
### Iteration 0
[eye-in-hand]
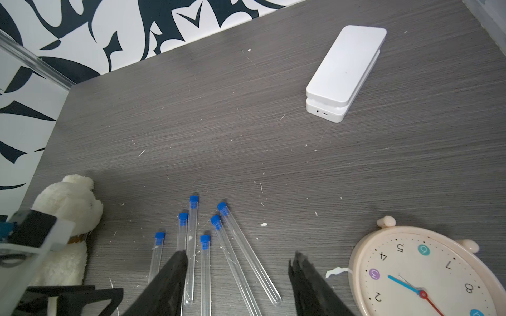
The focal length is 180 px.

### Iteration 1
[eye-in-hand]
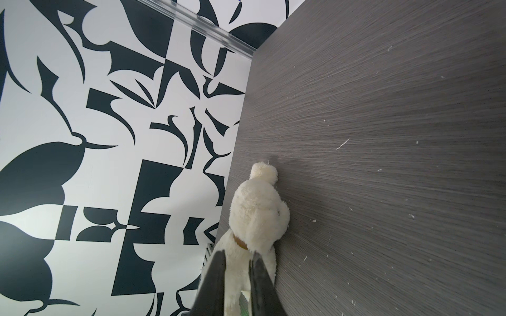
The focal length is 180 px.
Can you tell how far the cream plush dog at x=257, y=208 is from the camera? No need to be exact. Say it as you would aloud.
Eleven inches.

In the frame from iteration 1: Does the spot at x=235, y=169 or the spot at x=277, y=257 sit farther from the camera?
The spot at x=235, y=169.

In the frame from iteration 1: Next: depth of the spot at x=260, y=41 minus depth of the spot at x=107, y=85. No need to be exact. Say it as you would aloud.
Five inches.

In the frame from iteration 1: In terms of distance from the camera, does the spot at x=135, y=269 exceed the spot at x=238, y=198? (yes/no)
Yes.

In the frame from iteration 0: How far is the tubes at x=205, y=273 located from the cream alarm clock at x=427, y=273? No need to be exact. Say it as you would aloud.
Eleven inches.

